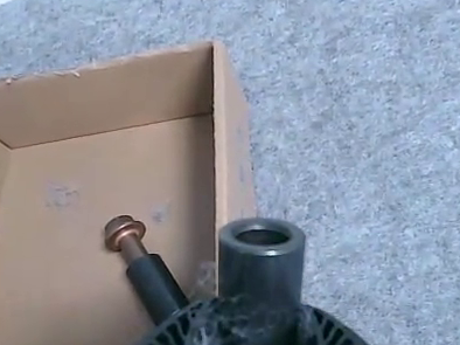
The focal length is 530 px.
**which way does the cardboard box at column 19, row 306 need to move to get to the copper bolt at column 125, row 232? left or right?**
right

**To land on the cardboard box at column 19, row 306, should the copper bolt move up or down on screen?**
down

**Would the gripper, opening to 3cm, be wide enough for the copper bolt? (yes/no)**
yes

